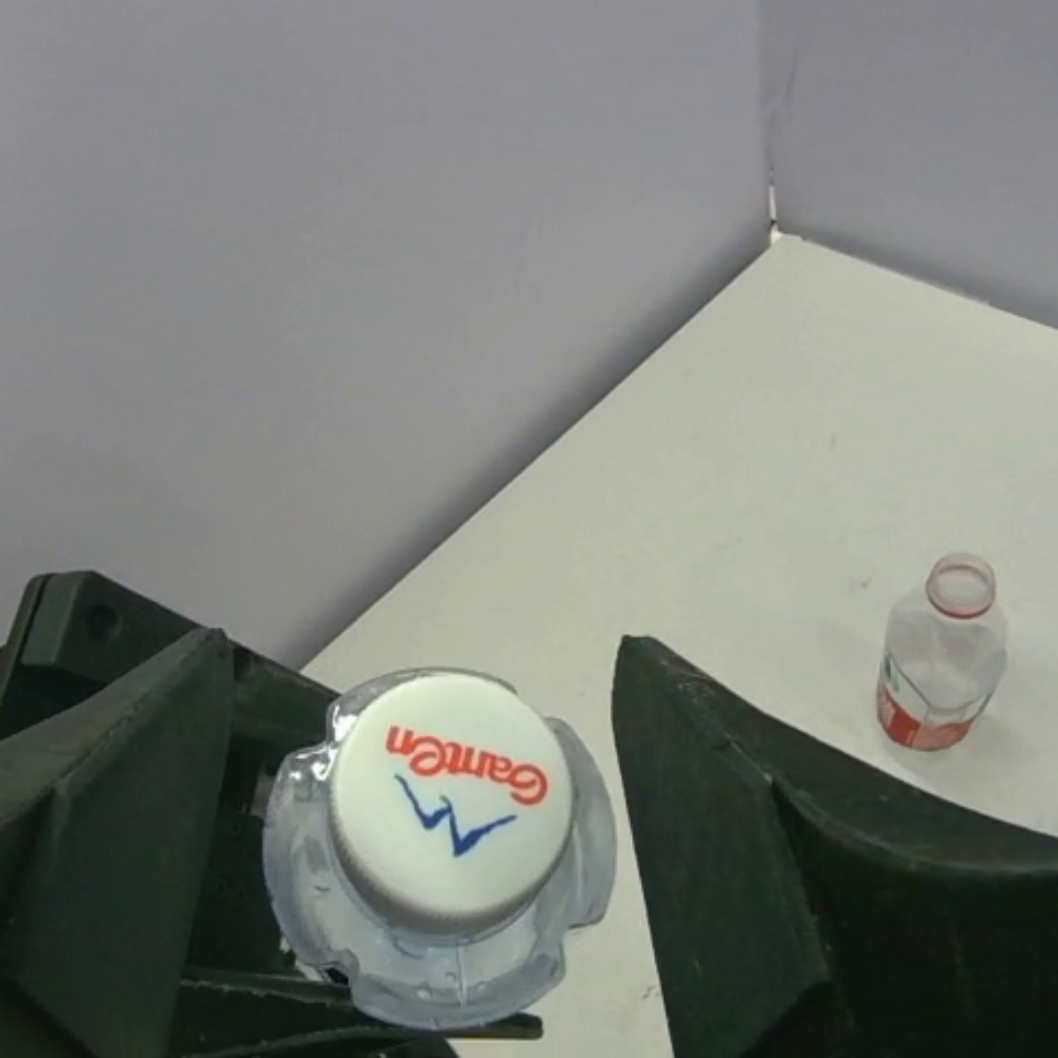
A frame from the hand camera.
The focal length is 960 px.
Would it be a mistake to say the white cap located at (448, 781) is smaller than the small bottle located at (942, 662)?
no
If this photo were rotated 90 degrees counterclockwise, would the white cap located at (448, 781) be above or below the small bottle located at (942, 662)?
below
Should the camera swing right or left to bring the small bottle located at (942, 662) toward the centre of the view?
right
Which would need the smaller protective sleeve, the small bottle located at (942, 662) or the white cap located at (448, 781)?
the white cap
